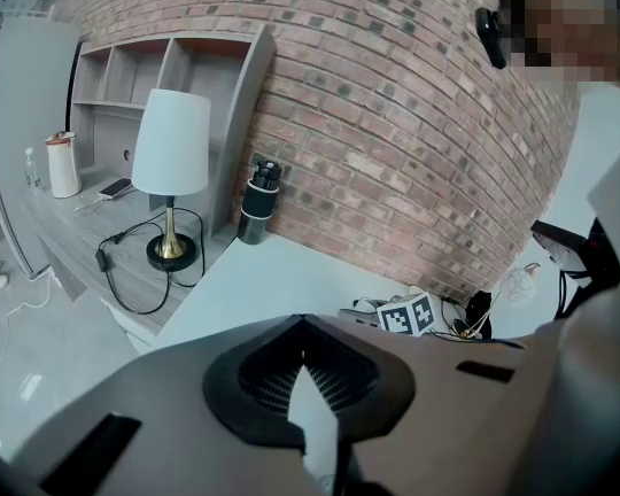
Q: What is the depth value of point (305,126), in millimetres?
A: Roughly 433 mm.
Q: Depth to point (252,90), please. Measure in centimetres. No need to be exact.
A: About 33 cm.
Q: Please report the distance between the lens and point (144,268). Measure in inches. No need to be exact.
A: Around 12 in.
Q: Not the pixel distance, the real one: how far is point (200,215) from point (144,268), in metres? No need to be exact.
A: About 0.30 m.
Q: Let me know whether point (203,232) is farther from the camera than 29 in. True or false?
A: False.
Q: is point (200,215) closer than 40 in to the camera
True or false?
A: True.
